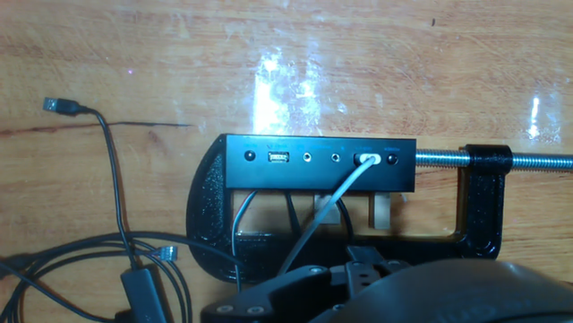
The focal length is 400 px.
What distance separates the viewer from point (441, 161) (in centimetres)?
37.4

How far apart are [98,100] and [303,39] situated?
204mm

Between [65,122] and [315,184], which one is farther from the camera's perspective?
[65,122]

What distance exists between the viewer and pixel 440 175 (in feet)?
1.312

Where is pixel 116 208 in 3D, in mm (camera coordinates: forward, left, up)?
(383, 165, -43)

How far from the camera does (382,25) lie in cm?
39.3

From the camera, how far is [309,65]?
391 millimetres

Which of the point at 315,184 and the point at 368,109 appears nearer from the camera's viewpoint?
the point at 315,184

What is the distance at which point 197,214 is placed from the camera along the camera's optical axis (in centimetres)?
37.3

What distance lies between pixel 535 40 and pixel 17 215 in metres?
0.529

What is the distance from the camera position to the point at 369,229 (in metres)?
0.395

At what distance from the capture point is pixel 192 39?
1.266ft

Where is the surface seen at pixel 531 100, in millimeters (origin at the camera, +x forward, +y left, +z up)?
(403, -237, 62)

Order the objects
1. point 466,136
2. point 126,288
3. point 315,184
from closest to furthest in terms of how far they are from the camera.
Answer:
point 315,184, point 126,288, point 466,136

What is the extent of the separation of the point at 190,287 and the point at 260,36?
0.821 feet

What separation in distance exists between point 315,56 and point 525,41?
20.8cm

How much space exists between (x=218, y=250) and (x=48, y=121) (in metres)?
0.200

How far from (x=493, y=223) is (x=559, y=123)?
12.4 cm

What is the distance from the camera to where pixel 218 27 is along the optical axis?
387 mm

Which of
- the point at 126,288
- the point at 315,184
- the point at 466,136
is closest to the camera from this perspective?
the point at 315,184

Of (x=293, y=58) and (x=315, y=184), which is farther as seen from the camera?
(x=293, y=58)

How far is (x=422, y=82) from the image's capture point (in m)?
0.396

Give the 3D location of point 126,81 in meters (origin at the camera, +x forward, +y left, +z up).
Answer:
(0.384, 0.156, 0.077)
